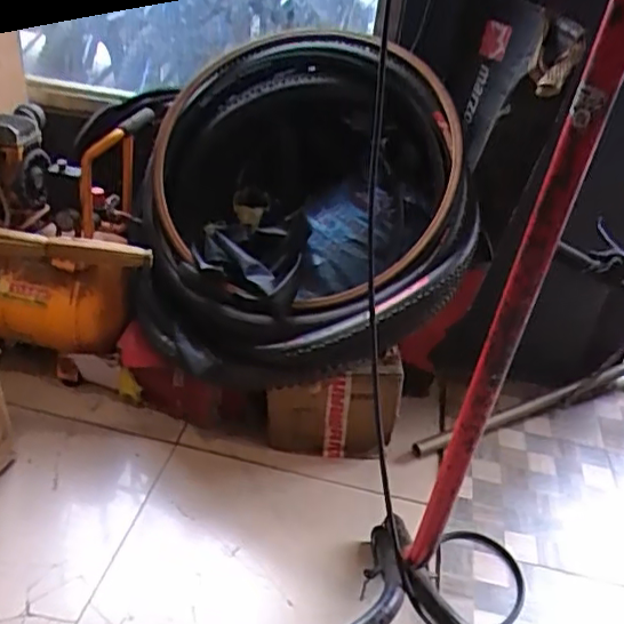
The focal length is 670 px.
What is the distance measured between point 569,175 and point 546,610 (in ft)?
2.861

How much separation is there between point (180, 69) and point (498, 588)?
136.7 centimetres

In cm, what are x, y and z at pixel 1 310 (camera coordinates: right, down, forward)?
(-67.5, -0.4, 144.8)

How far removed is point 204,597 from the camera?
1.178 metres

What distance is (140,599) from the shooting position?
1.148 meters

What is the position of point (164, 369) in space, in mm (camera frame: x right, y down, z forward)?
(-321, 125, 1441)

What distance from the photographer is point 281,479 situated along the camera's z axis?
1.413 meters

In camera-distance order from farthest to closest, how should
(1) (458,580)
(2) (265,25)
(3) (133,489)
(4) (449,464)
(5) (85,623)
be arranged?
1. (2) (265,25)
2. (3) (133,489)
3. (1) (458,580)
4. (5) (85,623)
5. (4) (449,464)

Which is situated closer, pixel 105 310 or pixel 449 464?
pixel 449 464

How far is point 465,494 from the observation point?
141.0 centimetres

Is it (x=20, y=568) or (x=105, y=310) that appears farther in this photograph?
(x=105, y=310)

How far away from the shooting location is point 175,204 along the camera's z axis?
6.120ft

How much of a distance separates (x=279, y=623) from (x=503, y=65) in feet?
3.683

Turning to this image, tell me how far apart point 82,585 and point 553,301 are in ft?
3.151

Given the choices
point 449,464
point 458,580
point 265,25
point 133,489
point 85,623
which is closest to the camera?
point 449,464

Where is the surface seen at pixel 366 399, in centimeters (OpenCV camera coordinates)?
(11.3, 18.2, 138.7)

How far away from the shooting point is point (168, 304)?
141.3 centimetres

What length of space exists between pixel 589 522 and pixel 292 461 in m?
0.648

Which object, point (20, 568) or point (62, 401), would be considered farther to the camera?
point (62, 401)

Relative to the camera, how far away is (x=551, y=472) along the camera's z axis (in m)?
1.519

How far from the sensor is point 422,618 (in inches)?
44.54

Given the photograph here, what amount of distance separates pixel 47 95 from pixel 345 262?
2.860 feet

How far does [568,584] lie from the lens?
4.217ft
